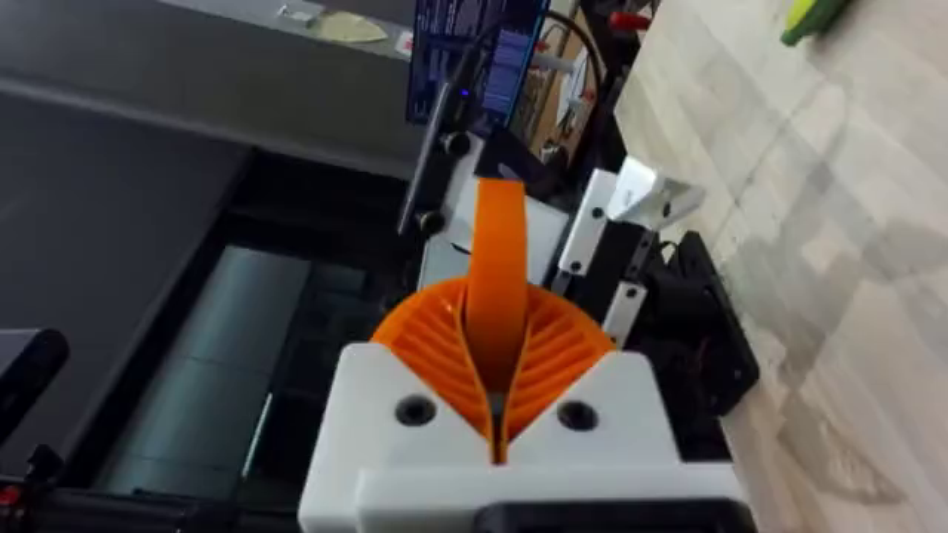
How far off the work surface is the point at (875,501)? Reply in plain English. The point at (875,501) is 0.0 centimeters above the work surface.
